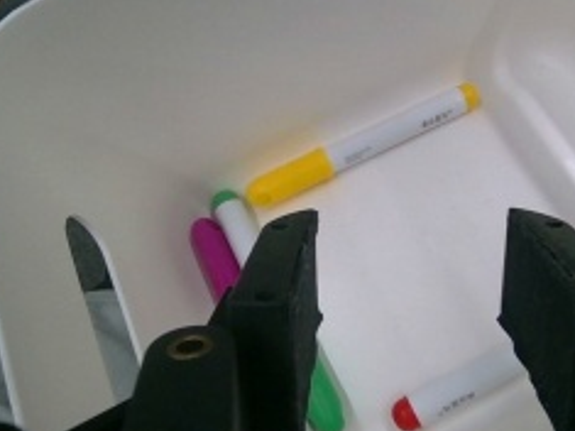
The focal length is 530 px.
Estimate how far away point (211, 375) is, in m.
0.063
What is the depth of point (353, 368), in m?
0.247
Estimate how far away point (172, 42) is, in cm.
20.1
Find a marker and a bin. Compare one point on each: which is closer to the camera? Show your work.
Marker: at (319, 165), depth ≈ 27.6 cm
Bin: at (260, 33), depth ≈ 21.8 cm
Depths: 21.8 < 27.6
Answer: bin
